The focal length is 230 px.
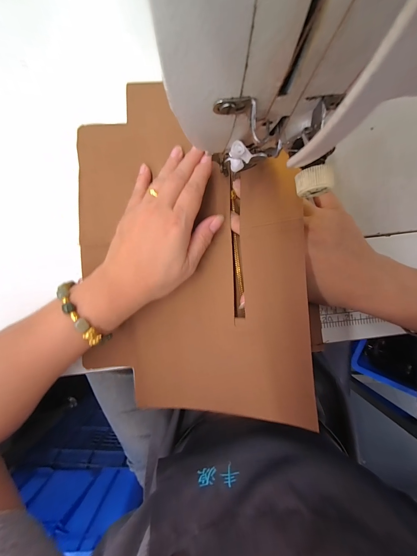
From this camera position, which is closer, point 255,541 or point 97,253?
point 255,541

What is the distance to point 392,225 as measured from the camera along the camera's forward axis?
10.05 inches

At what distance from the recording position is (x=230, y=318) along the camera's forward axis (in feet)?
0.791

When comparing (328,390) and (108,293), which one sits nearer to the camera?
(108,293)

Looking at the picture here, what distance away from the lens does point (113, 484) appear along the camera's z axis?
1.772 feet

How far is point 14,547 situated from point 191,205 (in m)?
0.279

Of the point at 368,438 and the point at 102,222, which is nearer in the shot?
the point at 102,222

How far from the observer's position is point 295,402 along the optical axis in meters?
0.209

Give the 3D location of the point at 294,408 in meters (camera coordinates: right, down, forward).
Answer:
(0.078, 0.119, 0.209)

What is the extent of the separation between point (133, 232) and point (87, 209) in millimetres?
81

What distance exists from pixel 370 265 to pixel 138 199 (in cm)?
22.4

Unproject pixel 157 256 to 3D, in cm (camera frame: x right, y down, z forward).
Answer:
(-4.6, -2.0, 20.7)

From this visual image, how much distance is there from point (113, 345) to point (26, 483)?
0.590 metres

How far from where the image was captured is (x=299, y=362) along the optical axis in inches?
8.09

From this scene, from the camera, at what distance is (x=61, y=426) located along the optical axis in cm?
73.4

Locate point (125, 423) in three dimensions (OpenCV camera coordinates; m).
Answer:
(-0.144, 0.252, 0.399)

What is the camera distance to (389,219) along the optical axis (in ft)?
0.835

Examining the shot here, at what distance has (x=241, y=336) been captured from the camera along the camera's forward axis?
23.6 cm

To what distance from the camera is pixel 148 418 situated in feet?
1.289

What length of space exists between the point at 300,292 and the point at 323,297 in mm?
32

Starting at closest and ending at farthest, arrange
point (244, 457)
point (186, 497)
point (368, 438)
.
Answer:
point (186, 497), point (244, 457), point (368, 438)

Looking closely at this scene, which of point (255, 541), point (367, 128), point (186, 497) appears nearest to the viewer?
point (255, 541)

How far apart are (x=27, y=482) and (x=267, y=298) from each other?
734 mm
